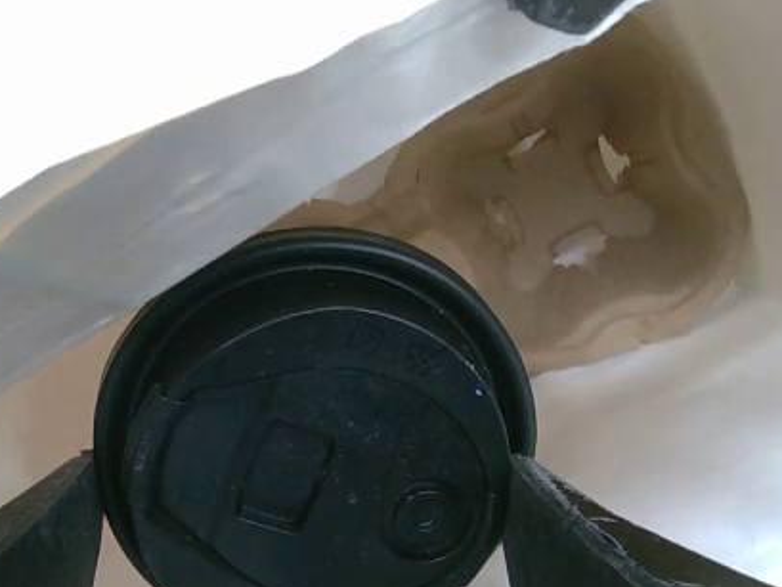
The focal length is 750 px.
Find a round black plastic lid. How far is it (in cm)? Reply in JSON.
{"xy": [314, 412], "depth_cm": 13.6}
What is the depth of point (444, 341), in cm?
13.5
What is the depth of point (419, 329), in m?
0.133
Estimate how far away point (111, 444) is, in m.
0.143
